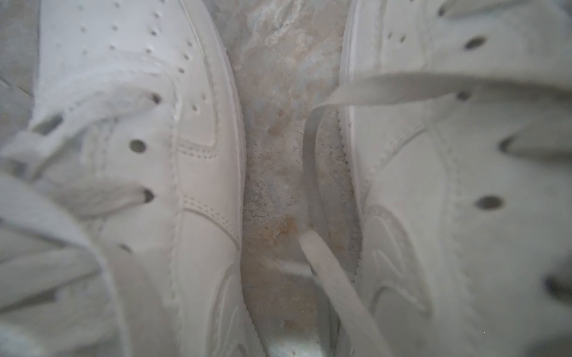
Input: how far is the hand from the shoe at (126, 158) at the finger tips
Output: approx. 8.3 cm
